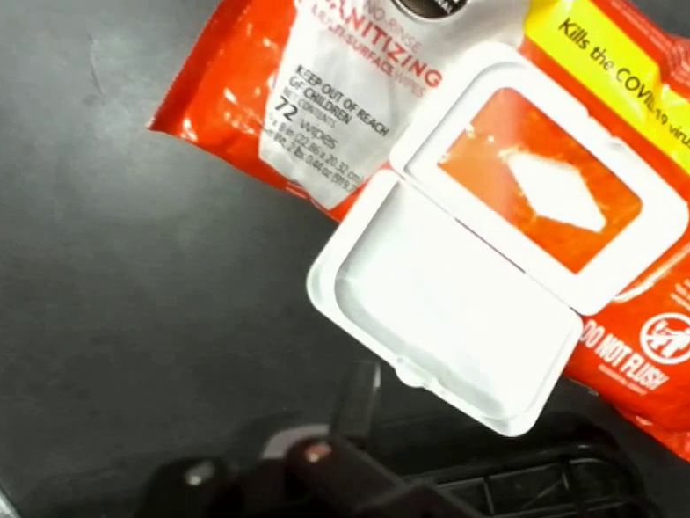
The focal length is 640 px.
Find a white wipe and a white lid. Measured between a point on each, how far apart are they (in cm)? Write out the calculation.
White wipe: at (553, 183), depth ≈ 25.3 cm
White lid: at (435, 282), depth ≈ 25.5 cm
Difference in the image plane ≈ 6.0 cm
Depth difference = 25.5 − 25.3 = 0.2 cm
Distance = √(difference in the image plane² + depth difference²) = √(6.0² + 0.2²) = 6.0 cm
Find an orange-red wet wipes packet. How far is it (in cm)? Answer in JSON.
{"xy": [310, 76], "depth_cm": 23.3}
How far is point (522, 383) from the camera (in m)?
0.262
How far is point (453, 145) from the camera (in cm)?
24.8
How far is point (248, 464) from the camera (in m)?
0.362
